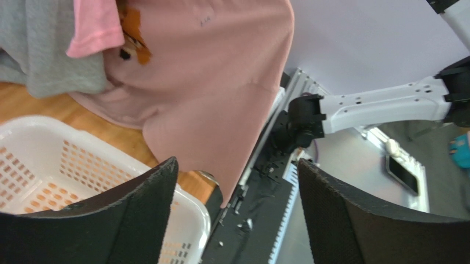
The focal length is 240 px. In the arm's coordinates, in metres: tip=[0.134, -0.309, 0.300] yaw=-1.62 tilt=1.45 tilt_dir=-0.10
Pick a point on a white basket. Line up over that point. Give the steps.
White basket: pixel (61, 166)
Spot straight below the gripper: (156, 234)
Offset right in the image ≈ -0.148 m
Offset up in the image ≈ 0.068 m
Image right, in the arm's axes = (cos(yaw), sin(yaw)) = (cos(-1.62), sin(-1.62)) = (-0.049, -0.999)
Image up, in the arm's axes = (-sin(yaw), cos(yaw)) = (0.999, -0.049)
Move = offset right * image right + offset up * image up = -0.148 * (-0.049, -0.999) + 0.068 * (0.999, -0.049) = (0.075, 0.145) m
Target = tip + move = (0.134, -0.309) + (0.075, 0.145) = (0.209, -0.164) m
Length of the move = sqrt(0.075^2 + 0.145^2) = 0.163 m
Already lined up (within 0.02 m)? 0.163 >= 0.02, so no
